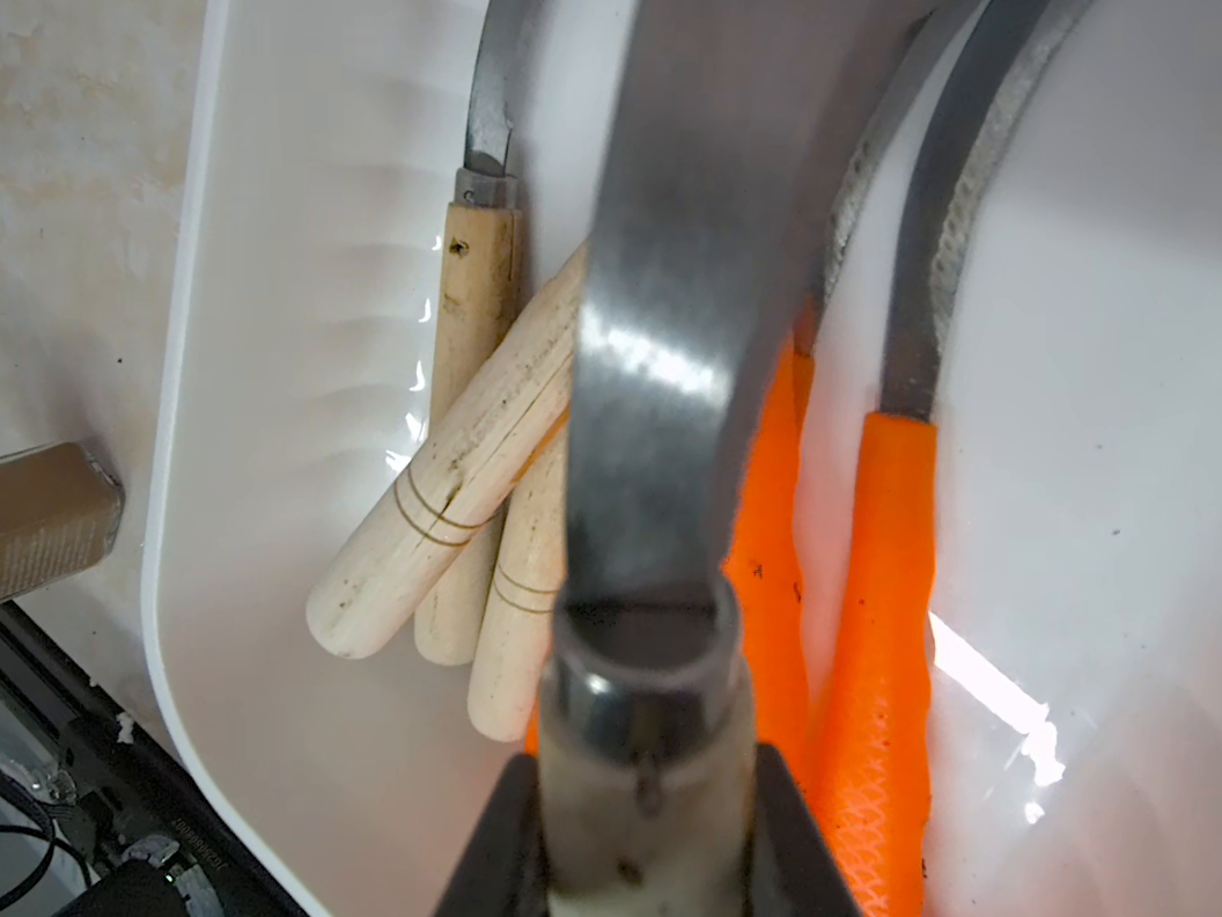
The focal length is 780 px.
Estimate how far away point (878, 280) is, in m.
0.18
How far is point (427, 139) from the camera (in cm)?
21.5
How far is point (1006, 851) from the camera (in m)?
0.18
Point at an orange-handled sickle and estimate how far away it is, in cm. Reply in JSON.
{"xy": [873, 748], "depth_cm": 18.4}
